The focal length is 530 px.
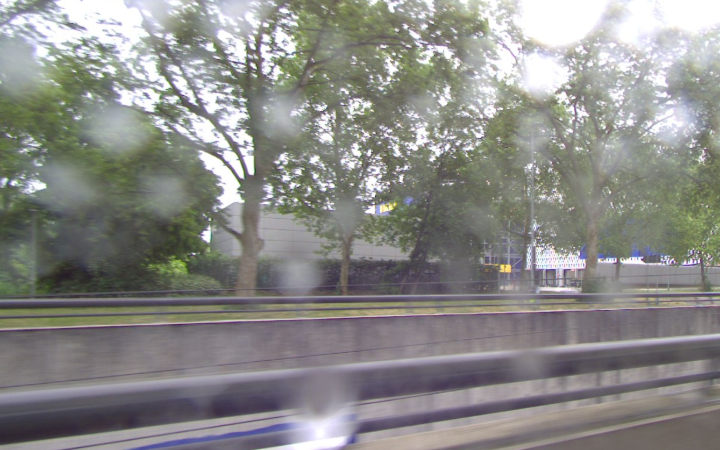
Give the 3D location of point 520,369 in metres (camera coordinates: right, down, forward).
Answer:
(3.79, 3.27, 11.97)

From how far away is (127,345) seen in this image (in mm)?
8719

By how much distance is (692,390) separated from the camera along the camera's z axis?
581 inches

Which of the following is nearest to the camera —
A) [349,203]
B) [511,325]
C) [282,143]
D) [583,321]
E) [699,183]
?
[511,325]

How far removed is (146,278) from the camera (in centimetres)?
3414

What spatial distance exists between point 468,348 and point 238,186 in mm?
13616

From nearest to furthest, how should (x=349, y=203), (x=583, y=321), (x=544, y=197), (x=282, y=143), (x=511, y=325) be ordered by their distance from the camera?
(x=511, y=325), (x=583, y=321), (x=282, y=143), (x=349, y=203), (x=544, y=197)

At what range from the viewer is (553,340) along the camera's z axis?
1246 cm

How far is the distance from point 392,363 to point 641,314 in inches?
316

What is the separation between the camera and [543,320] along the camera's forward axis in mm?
12320

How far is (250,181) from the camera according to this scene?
2301 cm

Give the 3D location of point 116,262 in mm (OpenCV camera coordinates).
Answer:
(-14654, 2254, 34057)

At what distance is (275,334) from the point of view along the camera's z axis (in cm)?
966

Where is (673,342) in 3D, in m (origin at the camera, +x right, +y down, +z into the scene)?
(9.20, 3.28, 14.46)

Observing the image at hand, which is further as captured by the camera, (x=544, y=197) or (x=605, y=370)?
(x=544, y=197)

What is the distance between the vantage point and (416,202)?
142ft

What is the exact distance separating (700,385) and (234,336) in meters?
14.0

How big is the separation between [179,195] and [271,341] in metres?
20.3

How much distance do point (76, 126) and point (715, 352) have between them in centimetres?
3647

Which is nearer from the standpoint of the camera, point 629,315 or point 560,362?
point 560,362

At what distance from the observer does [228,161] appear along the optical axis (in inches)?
998

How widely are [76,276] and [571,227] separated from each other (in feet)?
128

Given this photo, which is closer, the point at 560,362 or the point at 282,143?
the point at 560,362
